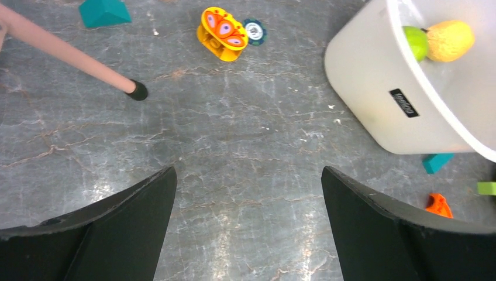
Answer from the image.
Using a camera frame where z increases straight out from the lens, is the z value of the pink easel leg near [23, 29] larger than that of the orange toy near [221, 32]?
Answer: No.
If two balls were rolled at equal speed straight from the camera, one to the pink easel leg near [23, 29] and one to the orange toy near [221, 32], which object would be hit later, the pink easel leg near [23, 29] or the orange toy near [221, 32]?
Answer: The orange toy.
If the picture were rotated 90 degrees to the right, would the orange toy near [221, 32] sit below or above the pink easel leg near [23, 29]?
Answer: Below.
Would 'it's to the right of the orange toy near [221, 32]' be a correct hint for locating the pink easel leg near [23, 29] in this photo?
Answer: No.
